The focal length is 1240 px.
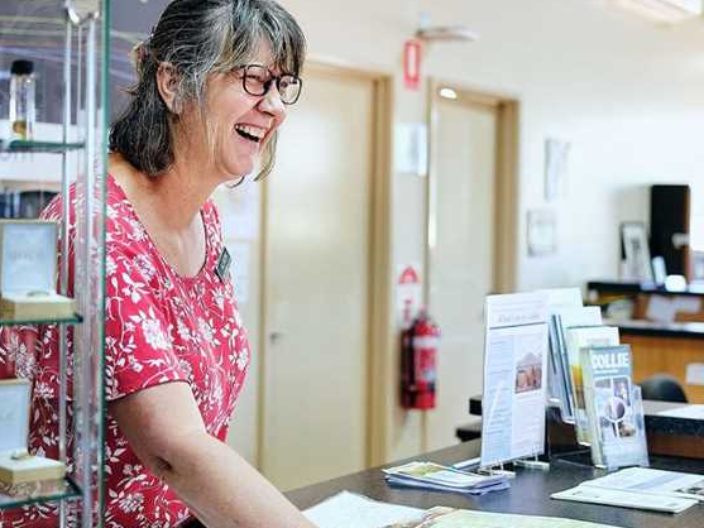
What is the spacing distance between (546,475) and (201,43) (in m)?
1.18

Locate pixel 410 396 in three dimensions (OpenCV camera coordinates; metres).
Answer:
(0.29, 0.65, 6.15)

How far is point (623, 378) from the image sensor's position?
2711 mm

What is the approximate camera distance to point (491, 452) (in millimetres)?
2497

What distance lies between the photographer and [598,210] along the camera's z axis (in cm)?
845

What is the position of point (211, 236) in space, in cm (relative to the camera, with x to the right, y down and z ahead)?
(-24, -5, 212)

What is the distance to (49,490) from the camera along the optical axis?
4.26 ft

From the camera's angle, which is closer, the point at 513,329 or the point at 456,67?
the point at 513,329

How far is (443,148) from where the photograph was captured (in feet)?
21.9

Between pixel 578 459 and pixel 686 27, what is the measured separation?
25.0 feet

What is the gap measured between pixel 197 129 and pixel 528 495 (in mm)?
942

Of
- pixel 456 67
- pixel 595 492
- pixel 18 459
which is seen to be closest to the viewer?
pixel 18 459

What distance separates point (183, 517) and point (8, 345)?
1.85 feet

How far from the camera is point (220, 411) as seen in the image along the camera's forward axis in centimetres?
198

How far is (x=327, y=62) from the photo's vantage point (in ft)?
18.5

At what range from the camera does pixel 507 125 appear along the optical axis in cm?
728

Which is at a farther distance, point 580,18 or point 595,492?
point 580,18

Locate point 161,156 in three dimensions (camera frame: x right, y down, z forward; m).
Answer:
(-0.29, -0.17, 1.93)

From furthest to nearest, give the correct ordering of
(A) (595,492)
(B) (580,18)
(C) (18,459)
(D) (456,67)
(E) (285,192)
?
(B) (580,18) → (D) (456,67) → (E) (285,192) → (A) (595,492) → (C) (18,459)

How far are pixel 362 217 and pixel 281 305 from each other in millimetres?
751

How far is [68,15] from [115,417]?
1.77ft

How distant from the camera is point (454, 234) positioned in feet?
22.3

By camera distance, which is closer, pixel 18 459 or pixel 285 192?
pixel 18 459
